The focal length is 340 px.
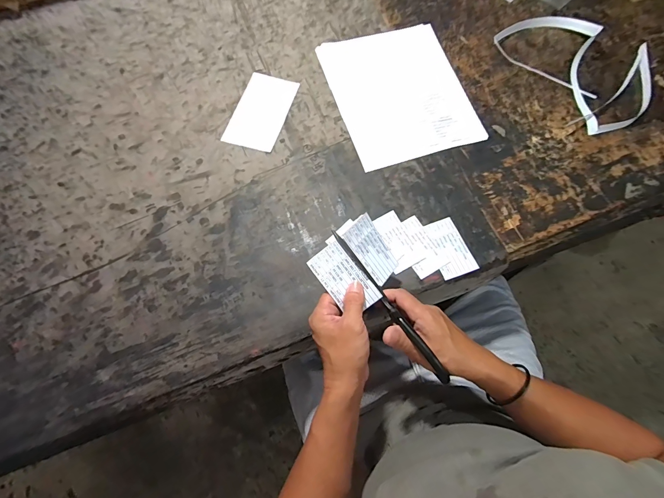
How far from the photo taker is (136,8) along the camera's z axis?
0.66 m

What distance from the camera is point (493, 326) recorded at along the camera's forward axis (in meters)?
0.61

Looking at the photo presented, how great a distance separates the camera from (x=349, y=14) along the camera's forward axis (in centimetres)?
67.0

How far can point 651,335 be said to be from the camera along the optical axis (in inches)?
45.53

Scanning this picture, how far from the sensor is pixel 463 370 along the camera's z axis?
37.8cm

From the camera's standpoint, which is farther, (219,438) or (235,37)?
(219,438)

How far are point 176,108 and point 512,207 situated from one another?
582 mm

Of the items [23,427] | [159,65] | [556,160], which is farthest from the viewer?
[159,65]

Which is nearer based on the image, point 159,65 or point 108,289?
point 108,289

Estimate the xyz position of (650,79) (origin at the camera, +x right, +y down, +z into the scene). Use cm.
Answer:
(56.0, -29.7, 59.4)

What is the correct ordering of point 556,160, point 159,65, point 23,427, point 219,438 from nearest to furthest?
point 23,427
point 556,160
point 159,65
point 219,438

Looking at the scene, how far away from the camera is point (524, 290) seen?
3.939 ft

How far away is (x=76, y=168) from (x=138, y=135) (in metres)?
0.11

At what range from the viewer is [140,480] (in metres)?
1.00

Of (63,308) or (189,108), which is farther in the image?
(189,108)

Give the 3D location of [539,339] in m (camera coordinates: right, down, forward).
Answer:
(0.719, 0.315, 1.171)

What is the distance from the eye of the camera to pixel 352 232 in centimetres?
42.2

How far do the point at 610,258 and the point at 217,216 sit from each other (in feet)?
4.59

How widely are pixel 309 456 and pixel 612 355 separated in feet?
4.11

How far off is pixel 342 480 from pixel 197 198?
0.43m

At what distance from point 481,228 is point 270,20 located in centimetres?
56.2

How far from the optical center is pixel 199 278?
48.4 centimetres

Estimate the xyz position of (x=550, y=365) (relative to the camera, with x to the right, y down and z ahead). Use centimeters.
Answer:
(73.8, 39.4, 113.9)
